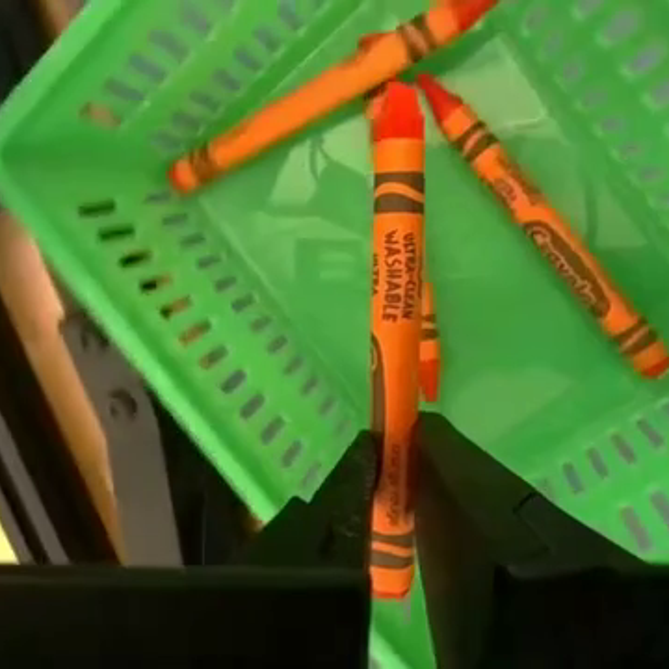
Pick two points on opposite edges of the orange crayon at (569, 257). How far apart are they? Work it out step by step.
Actual span ≈ 9.2 cm
Edges: (421, 74), (662, 372)
Apparent span = √((662 - 421)² + (372 - 74)²) = 383 px
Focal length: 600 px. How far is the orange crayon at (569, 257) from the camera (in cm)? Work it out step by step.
Distance from the camera = focal length × actual span / apparent span = 600 × 9.2 / 383 = 14.4 cm
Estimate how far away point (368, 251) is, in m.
0.160
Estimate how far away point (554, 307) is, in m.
0.153
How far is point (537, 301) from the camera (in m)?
0.154
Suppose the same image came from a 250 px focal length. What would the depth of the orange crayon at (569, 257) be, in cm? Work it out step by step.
Distance from the camera = focal length × actual span / apparent span = 250 × 9.2 / 383 = 6.0 cm
